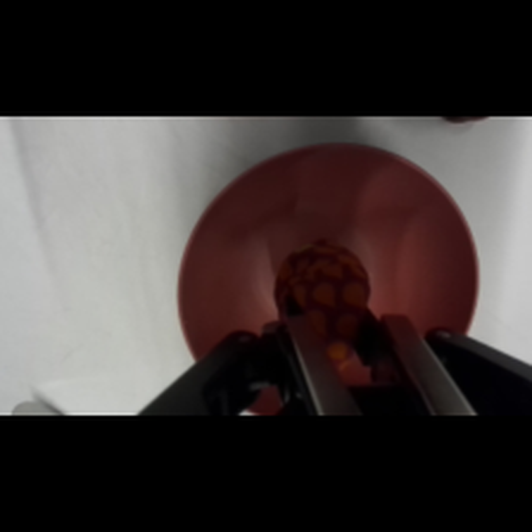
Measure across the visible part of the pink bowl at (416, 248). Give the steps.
True size ≈ 15.7 cm
Opposite edges: (184, 259), (470, 231)
Size in pixels = sqrt((470 - 184)^2 + (259 - 231)^2) = 287 px
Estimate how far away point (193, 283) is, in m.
0.171
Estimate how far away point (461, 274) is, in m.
0.168
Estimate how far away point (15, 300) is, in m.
0.225
